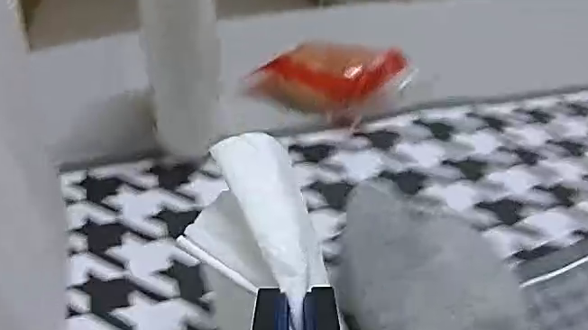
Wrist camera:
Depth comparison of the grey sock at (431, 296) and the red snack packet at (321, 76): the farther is the red snack packet.
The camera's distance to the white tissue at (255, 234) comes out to 133mm.
